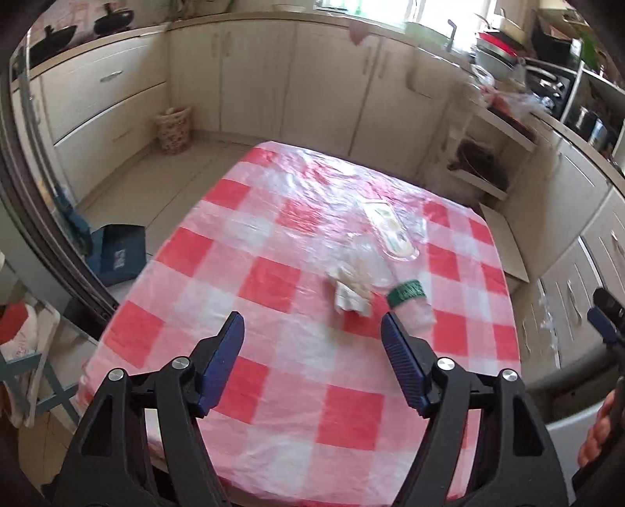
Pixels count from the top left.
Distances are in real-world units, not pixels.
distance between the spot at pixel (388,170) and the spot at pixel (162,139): 124 centimeters
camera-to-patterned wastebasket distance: 100 centimeters
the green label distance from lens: 21 centimeters
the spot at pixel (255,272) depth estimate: 25 centimeters
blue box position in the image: (116,254)
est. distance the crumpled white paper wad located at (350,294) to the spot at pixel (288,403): 12 centimeters
